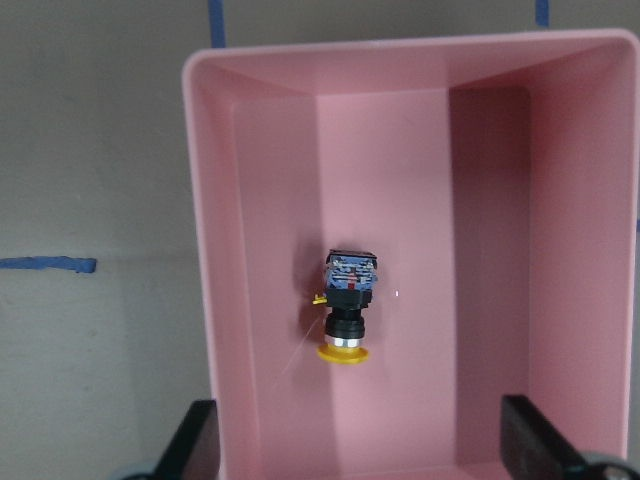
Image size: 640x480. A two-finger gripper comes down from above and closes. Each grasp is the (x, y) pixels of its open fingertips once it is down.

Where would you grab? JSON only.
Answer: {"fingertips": [[309, 297], [382, 301]]}

